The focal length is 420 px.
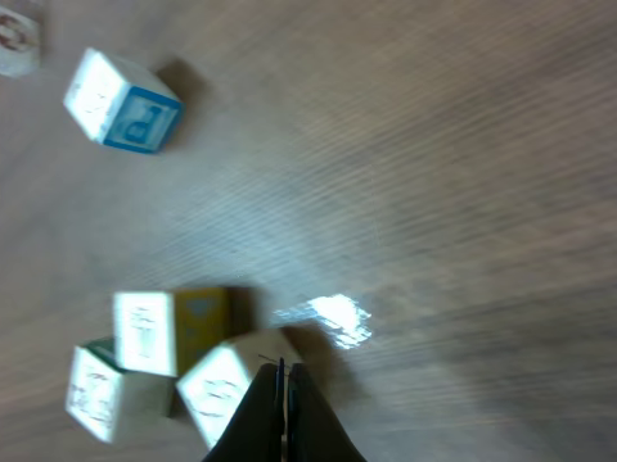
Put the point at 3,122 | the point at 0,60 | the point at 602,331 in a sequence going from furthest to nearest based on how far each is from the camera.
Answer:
the point at 3,122 → the point at 0,60 → the point at 602,331

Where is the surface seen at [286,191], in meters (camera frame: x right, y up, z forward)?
(-0.009, 0.015, 0.155)

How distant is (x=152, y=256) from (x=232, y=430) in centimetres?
14.4

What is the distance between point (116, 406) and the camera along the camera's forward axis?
0.518ft

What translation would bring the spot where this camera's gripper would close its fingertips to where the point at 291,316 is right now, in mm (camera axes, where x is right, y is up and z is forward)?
(-1, 3, 59)

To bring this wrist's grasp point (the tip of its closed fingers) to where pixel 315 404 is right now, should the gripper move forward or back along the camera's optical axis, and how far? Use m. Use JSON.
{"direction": "back", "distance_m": 0.023}

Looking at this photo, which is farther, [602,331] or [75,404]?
[75,404]

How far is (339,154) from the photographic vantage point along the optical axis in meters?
0.145

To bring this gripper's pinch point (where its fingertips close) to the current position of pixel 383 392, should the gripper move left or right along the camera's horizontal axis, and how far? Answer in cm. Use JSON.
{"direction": "right", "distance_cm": 3.0}

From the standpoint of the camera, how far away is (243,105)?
16.6cm

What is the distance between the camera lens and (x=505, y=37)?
0.120 meters

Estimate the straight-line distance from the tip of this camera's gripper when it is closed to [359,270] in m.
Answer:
0.055

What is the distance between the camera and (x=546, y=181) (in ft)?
0.376

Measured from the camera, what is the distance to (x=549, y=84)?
11.5 centimetres

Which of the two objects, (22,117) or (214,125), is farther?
(22,117)

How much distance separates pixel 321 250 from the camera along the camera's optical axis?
0.148m

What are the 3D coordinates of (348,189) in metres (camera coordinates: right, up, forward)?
(0.014, 0.014, 0.143)

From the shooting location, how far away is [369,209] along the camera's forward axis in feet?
0.457

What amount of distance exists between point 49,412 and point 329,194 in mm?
215

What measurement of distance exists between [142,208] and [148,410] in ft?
0.297

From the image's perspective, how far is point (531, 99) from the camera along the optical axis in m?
0.117

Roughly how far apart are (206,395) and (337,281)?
0.057 m

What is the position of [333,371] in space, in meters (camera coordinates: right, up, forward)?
(0.009, -0.049, 0.145)

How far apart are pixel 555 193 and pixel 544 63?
35mm

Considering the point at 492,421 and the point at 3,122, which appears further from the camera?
the point at 3,122

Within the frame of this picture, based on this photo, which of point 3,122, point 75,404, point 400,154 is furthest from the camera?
point 3,122

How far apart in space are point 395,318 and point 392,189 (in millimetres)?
41
